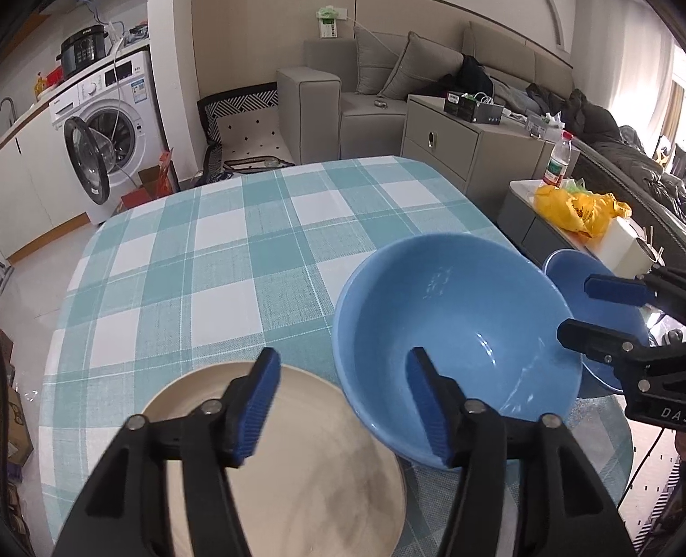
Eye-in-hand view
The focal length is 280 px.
Does the camera see the grey sofa at (390, 73) at a greater distance than the spot at (184, 127)? Yes or no?
yes
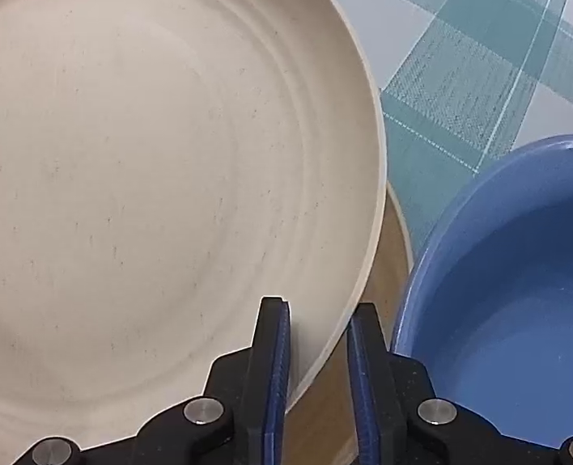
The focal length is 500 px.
Does the camera see the spot at (558, 121) at a greater distance than the spot at (78, 444)? Yes or no?
yes
